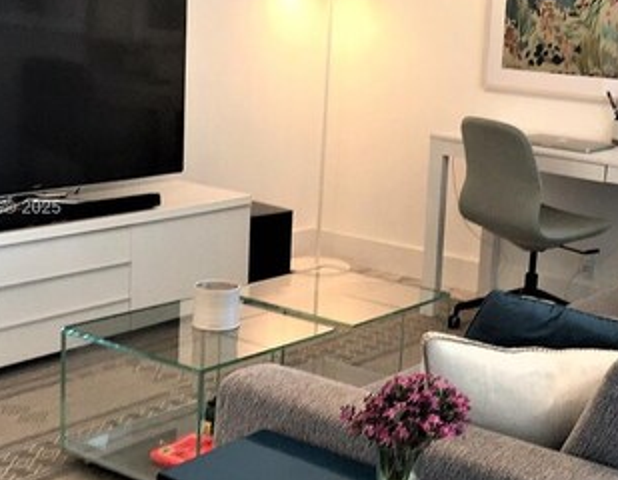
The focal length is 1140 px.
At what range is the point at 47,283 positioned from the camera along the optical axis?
12.9 feet

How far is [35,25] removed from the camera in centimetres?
391

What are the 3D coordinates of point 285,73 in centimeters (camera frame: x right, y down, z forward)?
(-11, -79, 542)

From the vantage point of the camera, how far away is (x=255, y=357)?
9.88ft

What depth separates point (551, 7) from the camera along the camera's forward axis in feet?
15.7

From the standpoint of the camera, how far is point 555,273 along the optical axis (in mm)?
4970

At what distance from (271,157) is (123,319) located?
235cm

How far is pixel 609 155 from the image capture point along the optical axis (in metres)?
4.33

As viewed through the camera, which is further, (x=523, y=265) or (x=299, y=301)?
(x=523, y=265)

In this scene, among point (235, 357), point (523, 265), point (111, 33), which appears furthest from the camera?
point (523, 265)

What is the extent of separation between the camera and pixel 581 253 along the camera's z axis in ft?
15.4

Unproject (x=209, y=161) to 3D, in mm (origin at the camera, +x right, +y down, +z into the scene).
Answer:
(-442, -354, 5148)

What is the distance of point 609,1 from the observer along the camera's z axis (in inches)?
182

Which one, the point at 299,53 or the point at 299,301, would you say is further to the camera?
the point at 299,53

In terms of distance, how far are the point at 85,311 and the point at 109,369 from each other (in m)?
0.72

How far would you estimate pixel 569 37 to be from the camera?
4.76m

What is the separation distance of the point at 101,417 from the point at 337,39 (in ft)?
8.95

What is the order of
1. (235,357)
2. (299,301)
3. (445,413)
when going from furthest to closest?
(299,301) → (235,357) → (445,413)

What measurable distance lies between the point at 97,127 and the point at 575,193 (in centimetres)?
203

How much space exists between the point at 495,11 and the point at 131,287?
202cm

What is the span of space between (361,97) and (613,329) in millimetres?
3495

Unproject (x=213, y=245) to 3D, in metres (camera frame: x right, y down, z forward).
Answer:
(-0.37, 0.02, 4.50)

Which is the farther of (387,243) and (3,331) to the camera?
(387,243)
